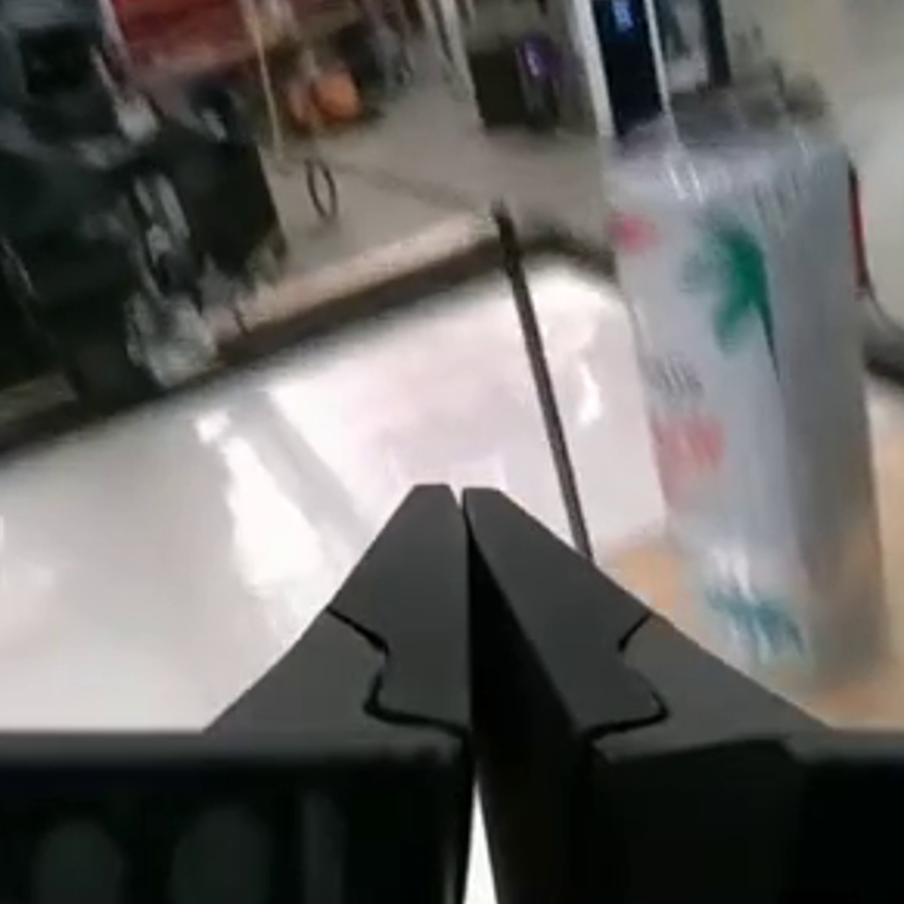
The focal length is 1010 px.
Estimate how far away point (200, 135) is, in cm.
56.7
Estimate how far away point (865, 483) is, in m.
0.272
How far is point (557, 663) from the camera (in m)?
0.068
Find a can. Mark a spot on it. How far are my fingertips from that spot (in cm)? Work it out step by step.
Where the fingertips would meet: at (458, 529), depth ≈ 10.9 cm
Can: at (728, 184), depth ≈ 24.3 cm
Forward = object depth − fingertip depth = 24.3 − 10.9 = 13.4 cm
Right of the fingertips ≈ 7.8 cm
Down from the fingertips ≈ -6.0 cm
Distance = √(forward² + right² + down²) = √(13.4² + 7.8² + (-6.0)²) = 16.6 cm
